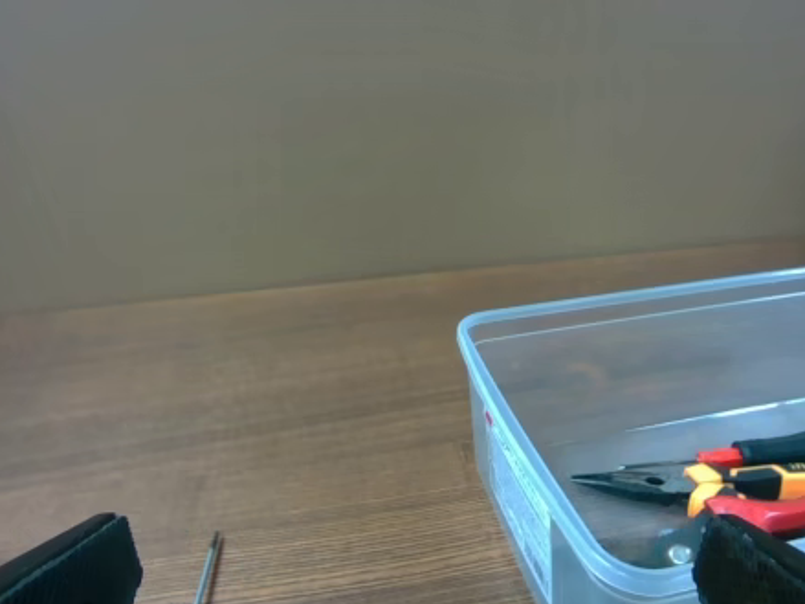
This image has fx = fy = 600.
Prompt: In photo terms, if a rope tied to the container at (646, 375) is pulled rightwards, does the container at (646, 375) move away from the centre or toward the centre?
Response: away from the centre

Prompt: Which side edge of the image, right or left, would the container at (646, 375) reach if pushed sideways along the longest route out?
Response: left

